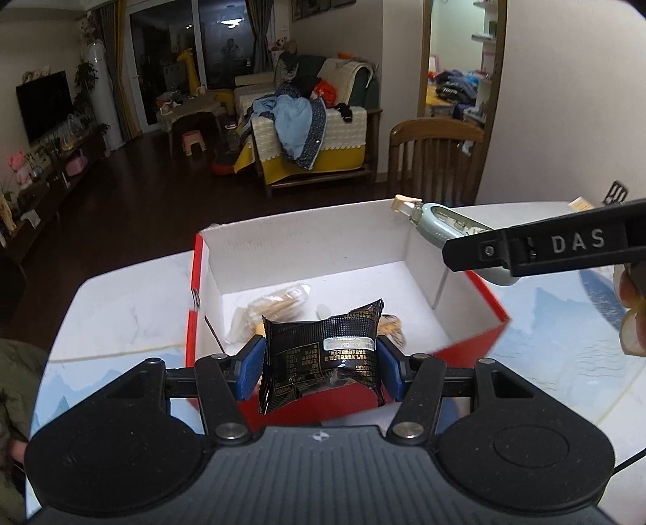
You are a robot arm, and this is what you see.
How far apart, point to point, are the spot at pixel (144, 257) and the spot at pixel (83, 350) in feet? 4.8 feet
Verify: the spot at pixel (270, 388) has smaller depth from the camera than the spot at pixel (339, 51). Yes or no? yes
At what distance from the camera does the spot at pixel (190, 32) appear in feet? 9.8 feet
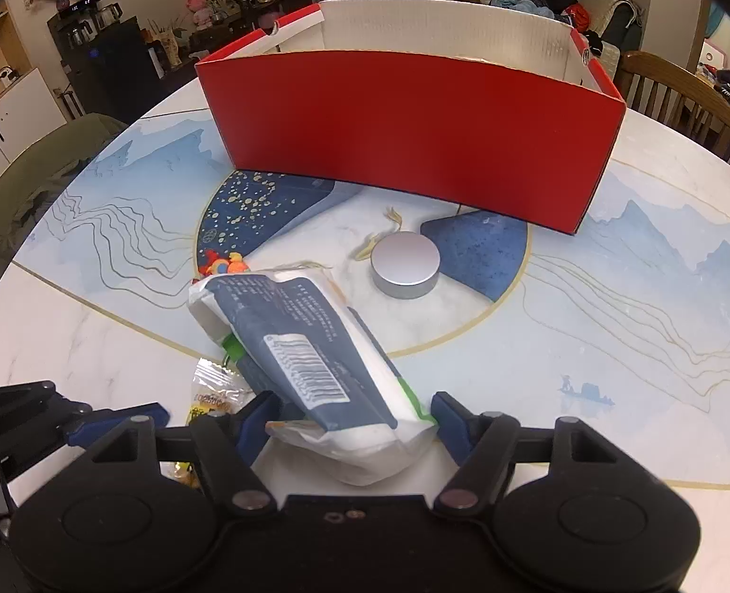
How far apart, point to point, are the spot at pixel (252, 193) and the spot at pixel (93, 363) in feet? 0.6 feet
Verify: the spot at pixel (220, 520) has smaller depth from the camera than the spot at pixel (85, 302). Yes or no? yes
At what distance from the camera does the spot at pixel (572, 352) appear in feet? 0.6 feet
